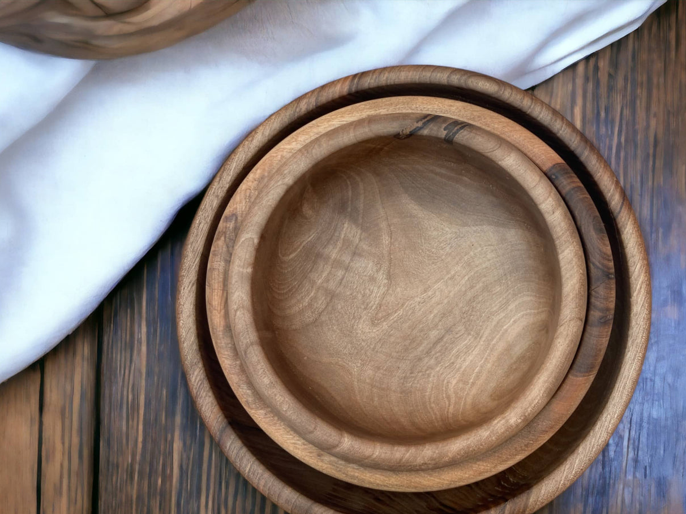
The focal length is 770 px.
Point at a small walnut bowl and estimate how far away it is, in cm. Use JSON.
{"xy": [404, 289], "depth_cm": 40.7}
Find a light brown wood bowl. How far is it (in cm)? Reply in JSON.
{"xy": [458, 501], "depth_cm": 40.3}
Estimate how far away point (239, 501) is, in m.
0.44
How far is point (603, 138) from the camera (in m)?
0.45
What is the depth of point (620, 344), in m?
0.39
